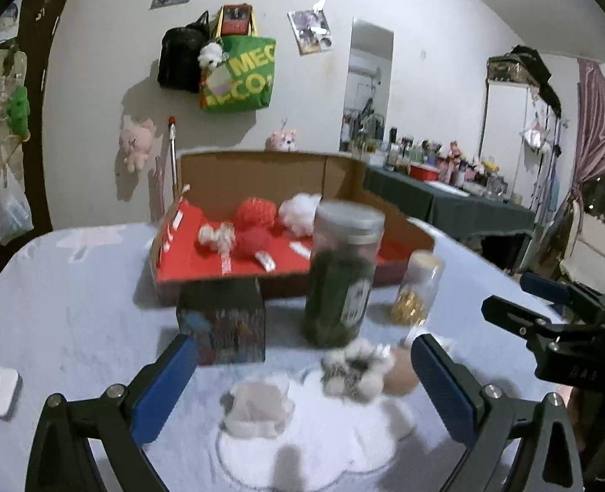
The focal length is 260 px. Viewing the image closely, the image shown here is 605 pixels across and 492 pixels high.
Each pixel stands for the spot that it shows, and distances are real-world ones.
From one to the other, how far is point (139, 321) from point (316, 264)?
0.197m

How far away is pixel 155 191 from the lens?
119.0 centimetres

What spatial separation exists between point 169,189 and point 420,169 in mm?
1288

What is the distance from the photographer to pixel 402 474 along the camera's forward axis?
0.380ft

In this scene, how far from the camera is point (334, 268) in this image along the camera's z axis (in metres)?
0.199

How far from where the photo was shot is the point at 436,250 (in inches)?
18.63

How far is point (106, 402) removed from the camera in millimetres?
51

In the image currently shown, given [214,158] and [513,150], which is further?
[513,150]

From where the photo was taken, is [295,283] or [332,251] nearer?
[332,251]

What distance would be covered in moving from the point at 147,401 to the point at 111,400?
13 millimetres

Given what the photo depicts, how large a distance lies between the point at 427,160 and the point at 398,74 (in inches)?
22.96

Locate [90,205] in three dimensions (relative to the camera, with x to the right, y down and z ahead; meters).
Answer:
(-1.173, -0.247, 1.073)

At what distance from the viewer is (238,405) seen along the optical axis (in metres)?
0.149

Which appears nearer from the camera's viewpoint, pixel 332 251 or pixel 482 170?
pixel 332 251

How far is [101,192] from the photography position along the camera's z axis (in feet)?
3.522

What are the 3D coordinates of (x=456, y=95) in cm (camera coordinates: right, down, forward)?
(113.4, -114.4, 144.8)

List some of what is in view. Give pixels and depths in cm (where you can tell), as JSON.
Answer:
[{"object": "cardboard box", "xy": [256, 179], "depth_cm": 48.1}, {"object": "table", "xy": [70, 306]}, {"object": "tall jar", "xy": [342, 272], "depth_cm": 19.8}]

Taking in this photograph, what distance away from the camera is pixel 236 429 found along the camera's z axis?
0.143 m
